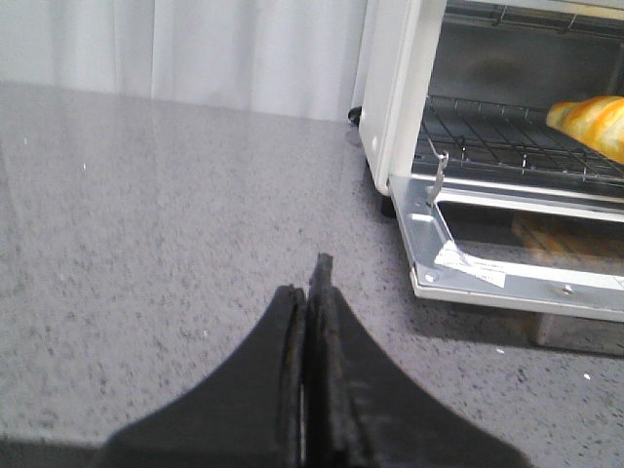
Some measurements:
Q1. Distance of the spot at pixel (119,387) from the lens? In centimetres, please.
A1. Looks like 20.9 centimetres.

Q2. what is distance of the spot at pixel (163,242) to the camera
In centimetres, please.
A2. Looks like 33.2 centimetres.

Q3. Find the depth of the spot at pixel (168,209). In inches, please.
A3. It's about 15.1 inches away.

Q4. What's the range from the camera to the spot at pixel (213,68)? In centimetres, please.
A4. About 72.3 centimetres.

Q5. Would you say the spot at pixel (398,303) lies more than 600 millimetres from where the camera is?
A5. No

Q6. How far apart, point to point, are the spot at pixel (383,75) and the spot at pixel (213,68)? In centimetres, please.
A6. About 38.1 centimetres.

